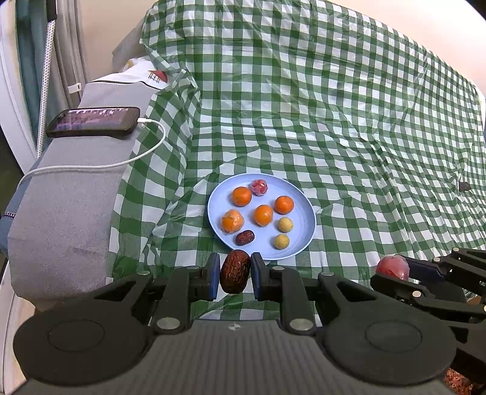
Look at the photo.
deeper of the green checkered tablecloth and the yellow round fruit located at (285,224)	green checkered tablecloth
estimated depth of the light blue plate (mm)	424
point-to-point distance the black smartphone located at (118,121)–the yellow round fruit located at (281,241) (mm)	331
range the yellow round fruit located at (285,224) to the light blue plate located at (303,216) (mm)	53
